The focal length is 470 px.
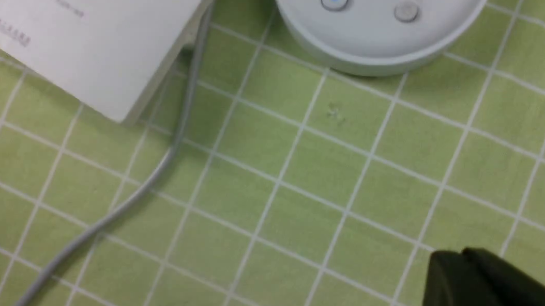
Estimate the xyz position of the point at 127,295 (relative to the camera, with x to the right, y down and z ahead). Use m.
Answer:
(-0.094, 0.093, 0.306)

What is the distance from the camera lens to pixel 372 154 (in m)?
0.30

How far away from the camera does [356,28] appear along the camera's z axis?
0.901ft

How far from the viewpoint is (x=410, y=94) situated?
299mm

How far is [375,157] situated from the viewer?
0.30 meters

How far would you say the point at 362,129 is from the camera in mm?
301

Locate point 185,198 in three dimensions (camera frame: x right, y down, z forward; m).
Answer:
(-0.056, 0.030, 0.308)

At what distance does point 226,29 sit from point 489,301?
26.5cm

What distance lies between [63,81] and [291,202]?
15.4 cm

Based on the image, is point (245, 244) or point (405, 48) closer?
point (405, 48)

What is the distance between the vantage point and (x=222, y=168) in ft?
1.01

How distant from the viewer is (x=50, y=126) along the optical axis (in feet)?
1.06

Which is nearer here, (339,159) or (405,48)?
(405,48)

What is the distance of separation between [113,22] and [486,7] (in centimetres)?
23.0

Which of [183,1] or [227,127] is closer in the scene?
[183,1]

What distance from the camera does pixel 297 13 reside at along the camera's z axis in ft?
0.92

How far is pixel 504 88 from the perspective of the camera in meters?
0.29

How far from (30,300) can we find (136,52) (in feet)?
0.58

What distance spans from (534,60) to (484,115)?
4.6cm

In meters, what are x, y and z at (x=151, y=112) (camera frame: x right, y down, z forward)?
(-0.080, -0.027, 0.315)

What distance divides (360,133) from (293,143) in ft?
0.14
